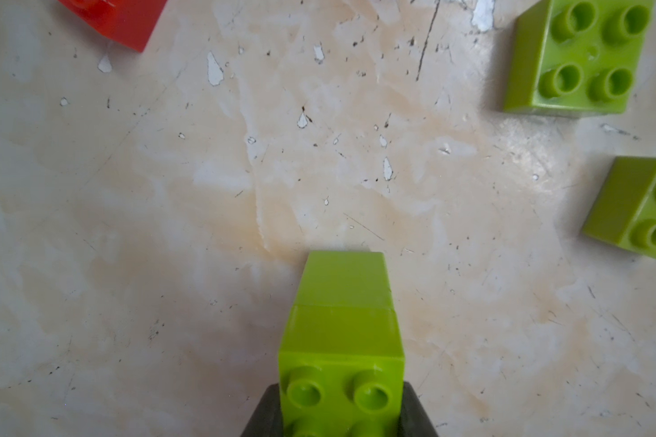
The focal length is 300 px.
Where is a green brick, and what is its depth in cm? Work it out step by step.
Location: (341, 357)
Endpoints: (280, 381), (402, 381)
Size in the image = 402 − 280 = 122 px
Real size ≈ 3.1 cm
Distance = focal length × real size ÷ size in the image = 300 × 3.1 ÷ 122 = 7.6 cm
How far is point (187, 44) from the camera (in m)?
0.12
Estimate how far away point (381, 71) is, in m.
0.12
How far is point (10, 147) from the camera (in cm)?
12.7
